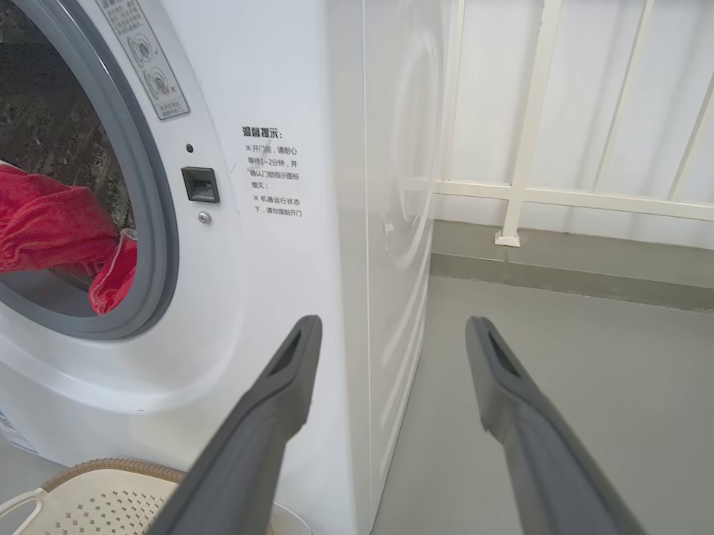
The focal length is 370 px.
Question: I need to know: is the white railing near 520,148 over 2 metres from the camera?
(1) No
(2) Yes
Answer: 1

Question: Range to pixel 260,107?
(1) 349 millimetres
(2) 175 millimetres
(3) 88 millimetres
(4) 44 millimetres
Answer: 2

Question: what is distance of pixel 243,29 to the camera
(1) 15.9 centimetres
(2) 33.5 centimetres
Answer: 1

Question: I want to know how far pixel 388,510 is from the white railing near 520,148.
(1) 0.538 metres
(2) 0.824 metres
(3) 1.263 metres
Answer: 2

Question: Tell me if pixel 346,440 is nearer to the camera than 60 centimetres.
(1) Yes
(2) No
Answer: 1

